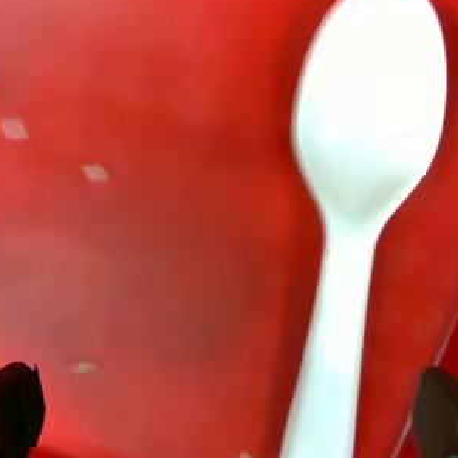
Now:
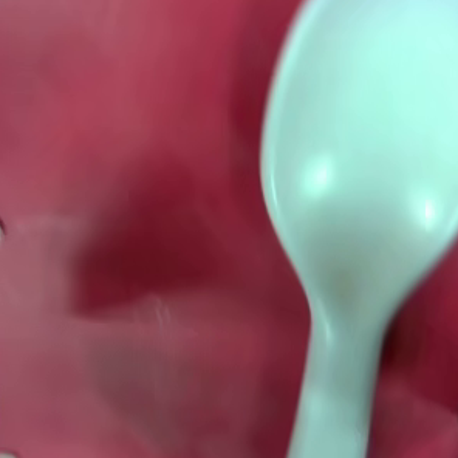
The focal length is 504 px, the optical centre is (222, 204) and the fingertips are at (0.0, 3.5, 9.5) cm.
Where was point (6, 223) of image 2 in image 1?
[111, 167]
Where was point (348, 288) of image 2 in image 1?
[350, 211]
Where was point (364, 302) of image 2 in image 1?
[361, 222]
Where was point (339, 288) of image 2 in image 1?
[344, 211]
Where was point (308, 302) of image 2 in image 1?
[323, 223]
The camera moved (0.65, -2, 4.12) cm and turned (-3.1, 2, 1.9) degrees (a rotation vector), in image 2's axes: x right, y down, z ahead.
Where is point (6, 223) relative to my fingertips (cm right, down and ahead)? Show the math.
Match in image 1: (111, 167)
Lens distortion: small
With the camera's turn undone = (111, 167) rotated by (3.1, -2, -1.9) degrees = (90, 143)
Parallax in x = 90 − 6 = 84 px
Pixels from centre = 90 − 222 = -132 px
Depth = (focal length × move right − pixels from centre × move ahead) / parallax = (504 × 0.65 − (-132) × 4.12) / 84 = (327.6 − (-543.84)) / 84 = 871.44 / 84 = 10.4 cm
Right of the camera = (x − centre x) × depth / focal length = (6 − 222) × 10.4 / 504 = -4.5 cm
Down from the camera = (y − centre y) × depth / focal length = (223 − 204) × 10.4 / 504 = 0.4 cm
From the fingertips = (right, down, depth) − fingertips = (-4.5, 0.4, 10.4) − (0.0, 3.5, 9.5) = (-4.5, -3.1, 0.9) cm
Would the fingertips close on that exact spot? no
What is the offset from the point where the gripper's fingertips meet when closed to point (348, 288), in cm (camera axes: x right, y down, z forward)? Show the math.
Match in image 1: (350, 211)
Lens distortion: small
With the camera's turn undone = (350, 211) rotated by (3.1, -2, -1.9) degrees = (331, 180)
Parallax in y = 180 − 288 = -108 px
Pixels from centre = 180 − 204 = -24 px
Depth = (focal length × move down − pixels from centre × move ahead) / parallax = (504 × (-2) − (-24) × 4.12) / (-108) = (-1008 − (-98.88)) / (-108) = -909.12 / (-108) = 8.4 cm
Right of the camera = (x − centre x) × depth / focal length = (348 − 222) × 8.4 / 504 = 2.1 cm
Down from the camera = (y − centre y) × depth / focal length = (288 − 204) × 8.4 / 504 = 1.4 cm
From the fingertips = (right, down, depth) − fingertips = (2.1, 1.4, 8.4) − (0.0, 3.5, 9.5) = (2.1, -2.1, -1.1) cm
Would the fingertips close on that exact spot? no
